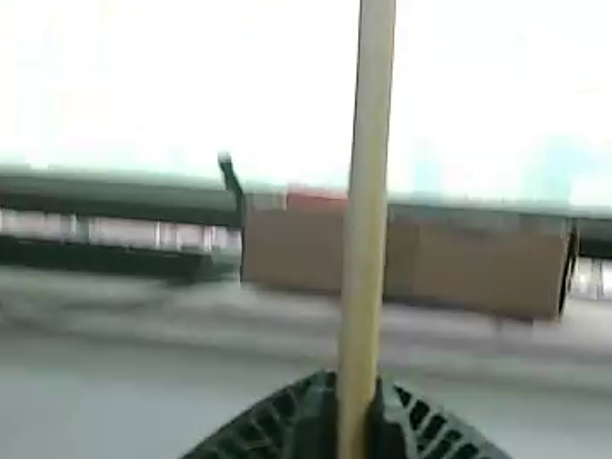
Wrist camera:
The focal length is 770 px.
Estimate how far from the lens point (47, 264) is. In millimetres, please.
Roughly 494 mm.

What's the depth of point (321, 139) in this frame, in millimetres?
Close to 612 mm.

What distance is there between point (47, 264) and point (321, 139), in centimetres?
approx 22.5 cm

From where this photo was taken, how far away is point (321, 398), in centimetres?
12.1 cm, roughly.

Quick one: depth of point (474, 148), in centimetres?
The depth is 58.9 cm.

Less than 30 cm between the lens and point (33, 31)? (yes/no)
No.

